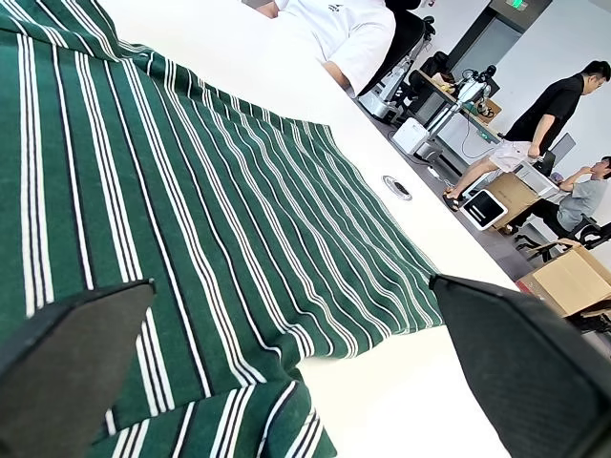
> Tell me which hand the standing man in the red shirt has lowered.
The standing man's shirt is black, not red.
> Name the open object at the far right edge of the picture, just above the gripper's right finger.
A cardboard box
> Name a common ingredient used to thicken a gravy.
Cornstarch
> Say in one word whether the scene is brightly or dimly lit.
Brightly
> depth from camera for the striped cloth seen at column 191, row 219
0.197 metres
